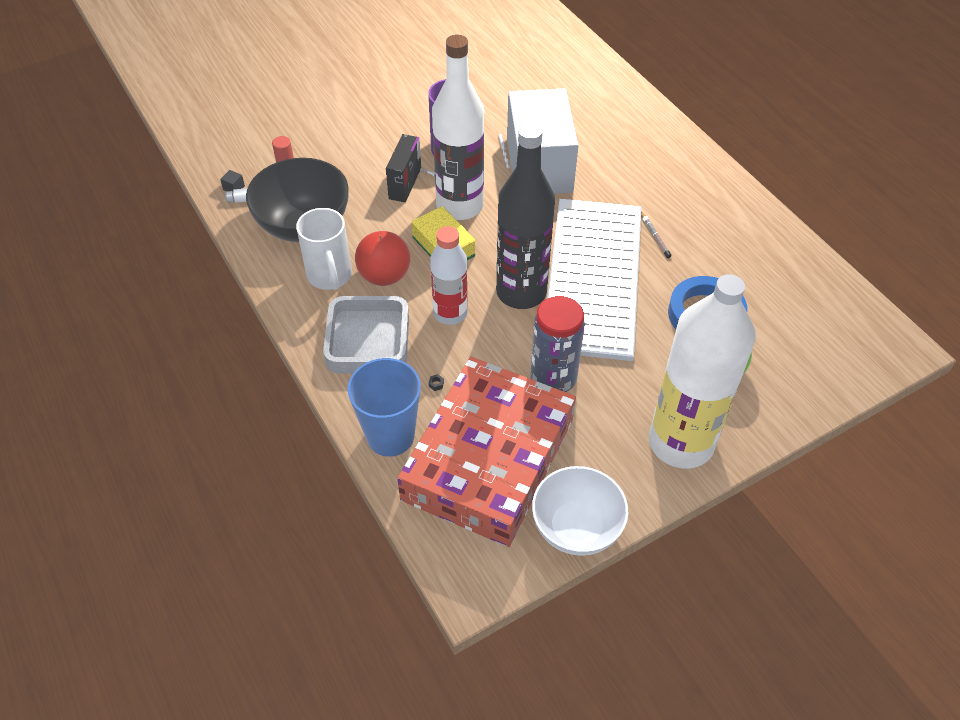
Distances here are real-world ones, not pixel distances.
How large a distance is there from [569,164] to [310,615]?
3.492 feet

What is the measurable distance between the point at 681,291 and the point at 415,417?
0.452 m

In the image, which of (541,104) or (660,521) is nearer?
(660,521)

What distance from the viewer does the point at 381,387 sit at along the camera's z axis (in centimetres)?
126.3

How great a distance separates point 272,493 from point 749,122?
178.8 centimetres

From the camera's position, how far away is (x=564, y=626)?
197.1 cm

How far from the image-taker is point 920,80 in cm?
303.6

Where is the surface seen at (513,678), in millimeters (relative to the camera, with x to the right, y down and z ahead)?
(66, 625, 1907)

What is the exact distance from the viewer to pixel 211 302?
8.147 feet

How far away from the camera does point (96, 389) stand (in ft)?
7.609

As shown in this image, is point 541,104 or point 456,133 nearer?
point 456,133

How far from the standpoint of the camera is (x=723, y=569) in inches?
80.56

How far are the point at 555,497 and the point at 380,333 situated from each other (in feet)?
1.184

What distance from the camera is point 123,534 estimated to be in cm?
209.1

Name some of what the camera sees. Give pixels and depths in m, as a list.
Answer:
- box (487, 450): 1.211 m
- bowl (579, 510): 1.223 m

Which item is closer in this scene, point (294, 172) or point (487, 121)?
point (294, 172)

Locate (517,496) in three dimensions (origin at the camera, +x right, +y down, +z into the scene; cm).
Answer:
(4.5, 16.5, 117.2)

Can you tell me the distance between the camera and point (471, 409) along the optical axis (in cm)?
124.8
